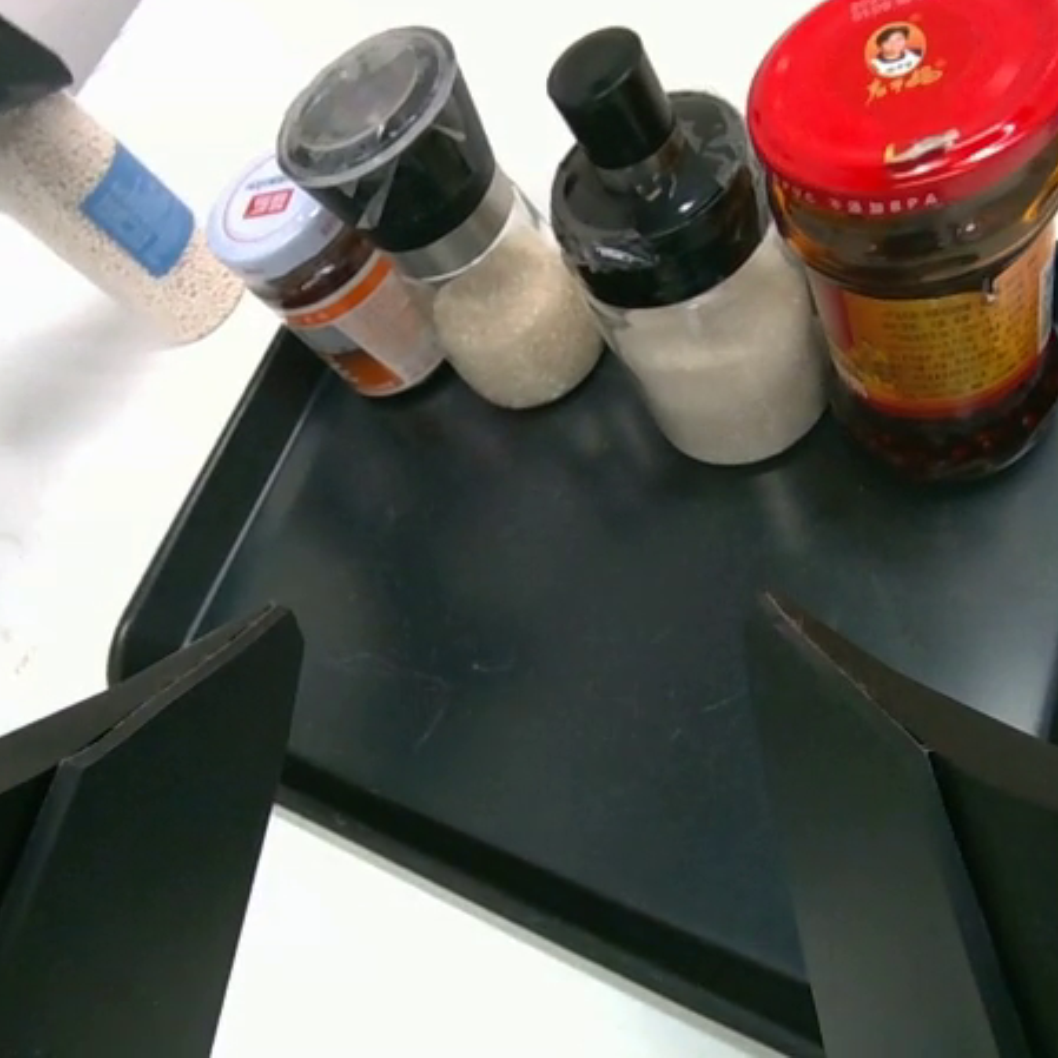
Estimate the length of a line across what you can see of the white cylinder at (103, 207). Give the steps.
True span: about 5.6 cm
Edges: (62, 257), (141, 163)
Span in the image = sqrt((141 - 62)^2 + (257 - 163)^2) = 123 px
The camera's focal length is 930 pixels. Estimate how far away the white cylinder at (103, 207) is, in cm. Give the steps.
Distance = focal length * true span / span in the image = 930 * 5.6 / 123 = 42.3 cm
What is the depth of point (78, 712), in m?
0.098
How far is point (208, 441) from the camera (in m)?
0.439
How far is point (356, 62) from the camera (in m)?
0.280
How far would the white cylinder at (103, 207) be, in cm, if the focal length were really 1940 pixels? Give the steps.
Distance = focal length * true span / span in the image = 1940 * 5.6 / 123 = 88.3 cm
